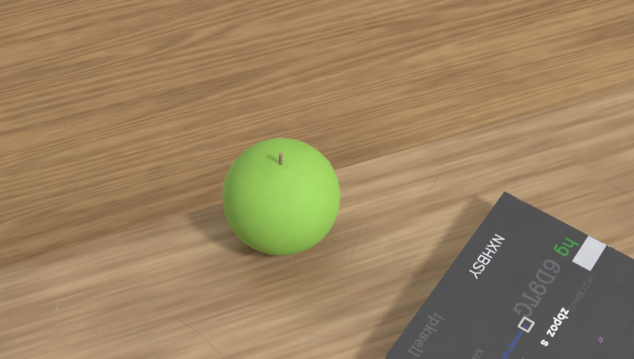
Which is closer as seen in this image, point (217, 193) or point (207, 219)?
point (207, 219)

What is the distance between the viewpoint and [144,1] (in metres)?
2.199

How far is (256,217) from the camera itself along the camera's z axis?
0.703 meters

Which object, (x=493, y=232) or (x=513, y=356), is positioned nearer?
(x=513, y=356)

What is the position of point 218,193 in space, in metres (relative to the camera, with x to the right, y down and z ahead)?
(-0.171, 0.024, 1.920)

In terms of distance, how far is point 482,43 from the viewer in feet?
7.037

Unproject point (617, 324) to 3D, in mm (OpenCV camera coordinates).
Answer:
(189, 91, 693)

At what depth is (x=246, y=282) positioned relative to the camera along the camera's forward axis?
2.425 ft

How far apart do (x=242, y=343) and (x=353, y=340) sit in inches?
2.81

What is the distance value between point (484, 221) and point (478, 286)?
0.052 meters

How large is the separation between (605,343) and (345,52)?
58.48 inches

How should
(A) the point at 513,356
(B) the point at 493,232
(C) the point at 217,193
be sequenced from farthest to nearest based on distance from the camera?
(C) the point at 217,193 > (B) the point at 493,232 > (A) the point at 513,356

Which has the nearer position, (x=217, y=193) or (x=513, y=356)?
(x=513, y=356)

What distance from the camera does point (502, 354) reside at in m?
0.679

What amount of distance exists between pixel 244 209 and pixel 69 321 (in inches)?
5.38

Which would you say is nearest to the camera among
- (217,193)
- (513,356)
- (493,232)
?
(513,356)

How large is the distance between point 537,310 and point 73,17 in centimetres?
164.4

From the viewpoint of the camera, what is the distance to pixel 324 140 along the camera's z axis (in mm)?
1993

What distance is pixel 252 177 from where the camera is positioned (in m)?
0.706

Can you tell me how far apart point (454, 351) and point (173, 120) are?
1.397m

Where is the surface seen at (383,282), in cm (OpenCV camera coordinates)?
(4.4, 6.9, 74.1)

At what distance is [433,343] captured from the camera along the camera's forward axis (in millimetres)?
683

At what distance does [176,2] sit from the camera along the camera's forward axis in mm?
2198
